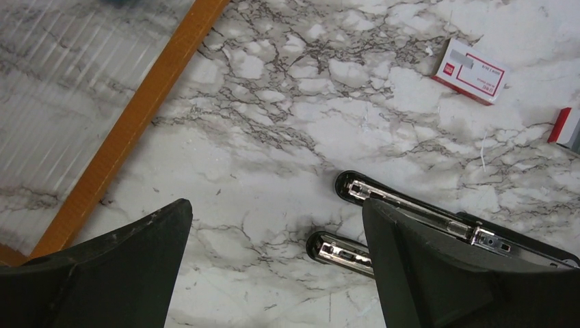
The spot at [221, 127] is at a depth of 27 cm.
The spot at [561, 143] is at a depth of 29 cm.
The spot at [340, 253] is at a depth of 26 cm.
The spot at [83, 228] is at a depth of 26 cm.
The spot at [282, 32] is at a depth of 27 cm.
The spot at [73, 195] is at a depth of 24 cm.
